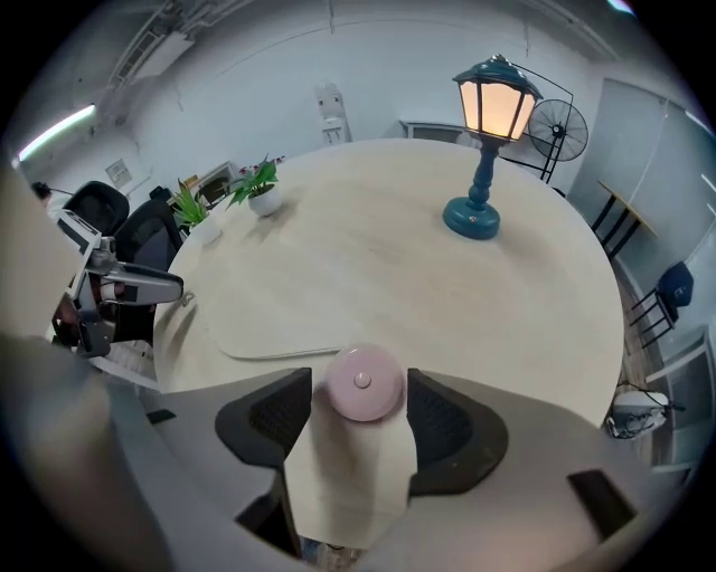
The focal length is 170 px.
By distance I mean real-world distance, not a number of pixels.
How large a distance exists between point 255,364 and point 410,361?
5.13 inches

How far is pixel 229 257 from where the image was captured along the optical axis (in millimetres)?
225

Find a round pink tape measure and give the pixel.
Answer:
[364,383]

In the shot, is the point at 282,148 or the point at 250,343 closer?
the point at 250,343

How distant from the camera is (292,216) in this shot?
0.851 feet

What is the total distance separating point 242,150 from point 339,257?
3.277 meters

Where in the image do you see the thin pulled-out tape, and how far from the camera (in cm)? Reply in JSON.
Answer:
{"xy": [274, 354], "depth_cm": 13.1}

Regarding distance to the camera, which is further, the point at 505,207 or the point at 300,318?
the point at 505,207

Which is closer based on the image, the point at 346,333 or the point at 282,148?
the point at 346,333

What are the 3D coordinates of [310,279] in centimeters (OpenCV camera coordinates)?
(-5.2, -0.9, 17.4)

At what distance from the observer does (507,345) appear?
105mm

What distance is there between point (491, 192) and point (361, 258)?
0.946ft

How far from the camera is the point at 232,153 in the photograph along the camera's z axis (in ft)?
6.213

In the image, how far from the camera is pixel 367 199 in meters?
0.256

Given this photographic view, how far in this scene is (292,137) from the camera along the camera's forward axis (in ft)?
5.989

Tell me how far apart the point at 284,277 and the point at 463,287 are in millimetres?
185

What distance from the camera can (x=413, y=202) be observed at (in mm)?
233

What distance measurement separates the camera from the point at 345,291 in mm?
159

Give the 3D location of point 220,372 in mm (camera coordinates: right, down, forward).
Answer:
(-133, 81, 125)
